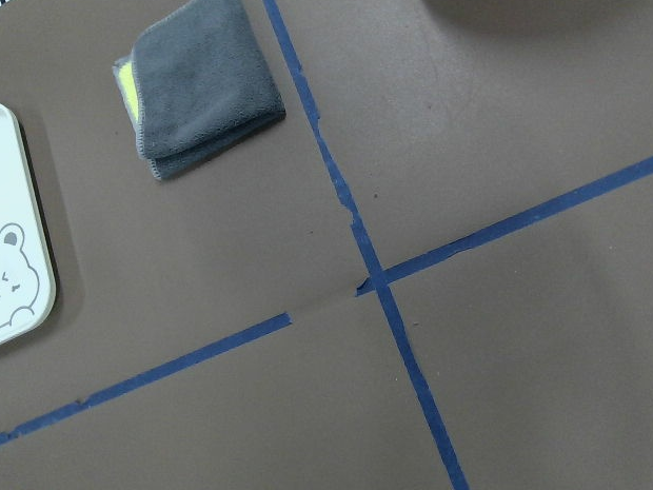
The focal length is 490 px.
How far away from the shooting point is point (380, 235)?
34.7 centimetres

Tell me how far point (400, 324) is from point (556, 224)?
4.76 inches

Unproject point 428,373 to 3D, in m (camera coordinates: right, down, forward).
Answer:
(0.068, 0.086, 0.325)

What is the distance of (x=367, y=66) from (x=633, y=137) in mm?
188

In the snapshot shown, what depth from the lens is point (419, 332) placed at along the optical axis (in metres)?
0.330

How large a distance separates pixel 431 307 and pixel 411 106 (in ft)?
0.474

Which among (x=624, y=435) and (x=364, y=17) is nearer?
(x=624, y=435)

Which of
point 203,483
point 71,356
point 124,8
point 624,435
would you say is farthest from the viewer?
point 124,8

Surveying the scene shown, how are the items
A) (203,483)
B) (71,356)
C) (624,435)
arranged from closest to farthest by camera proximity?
(624,435) → (203,483) → (71,356)

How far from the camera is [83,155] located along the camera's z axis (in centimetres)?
43.3

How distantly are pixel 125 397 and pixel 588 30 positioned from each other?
1.420 ft

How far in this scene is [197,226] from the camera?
0.390 metres

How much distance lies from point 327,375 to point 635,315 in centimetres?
20.1

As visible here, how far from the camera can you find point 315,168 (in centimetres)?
36.8

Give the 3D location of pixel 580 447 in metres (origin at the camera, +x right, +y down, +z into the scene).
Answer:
(0.155, 0.123, 0.295)

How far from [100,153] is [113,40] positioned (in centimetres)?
10.6

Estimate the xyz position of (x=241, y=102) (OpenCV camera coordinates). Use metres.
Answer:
(-0.065, -0.109, 0.374)

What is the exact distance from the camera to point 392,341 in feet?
1.099

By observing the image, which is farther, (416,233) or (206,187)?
(206,187)

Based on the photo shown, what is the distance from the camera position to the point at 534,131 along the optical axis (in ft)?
1.071

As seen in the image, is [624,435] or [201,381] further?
[201,381]

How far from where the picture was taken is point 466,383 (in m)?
0.318

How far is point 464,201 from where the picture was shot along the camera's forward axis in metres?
0.333
